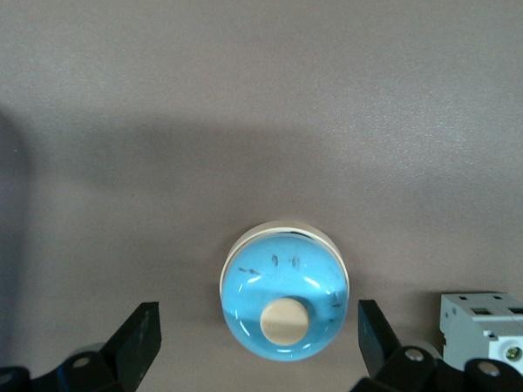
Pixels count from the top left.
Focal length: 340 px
Question: Do you need to move left to be aligned with the blue bell? Yes or no?
Answer: no

Question: In the left-right direction, how far is the white circuit breaker from the fingers (centimetres)?
Answer: 10.1cm right

Question: What depth does the camera see the blue bell at (centimetres)?
Answer: about 13.8cm

